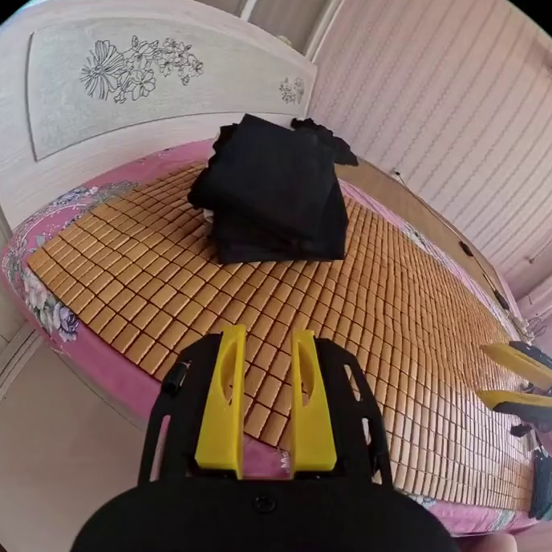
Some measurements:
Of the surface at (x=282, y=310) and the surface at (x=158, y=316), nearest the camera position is the surface at (x=158, y=316).
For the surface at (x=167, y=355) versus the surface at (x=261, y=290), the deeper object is the surface at (x=261, y=290).
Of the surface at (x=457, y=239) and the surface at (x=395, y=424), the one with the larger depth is the surface at (x=457, y=239).
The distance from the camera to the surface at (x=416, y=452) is 0.258 m.
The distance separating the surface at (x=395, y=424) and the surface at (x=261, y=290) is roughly 0.322 m.
